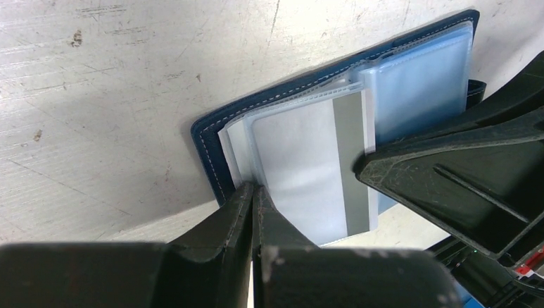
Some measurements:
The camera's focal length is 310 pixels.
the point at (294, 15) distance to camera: 11 centimeters
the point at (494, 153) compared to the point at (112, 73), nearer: the point at (112, 73)
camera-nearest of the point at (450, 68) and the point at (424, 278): the point at (424, 278)
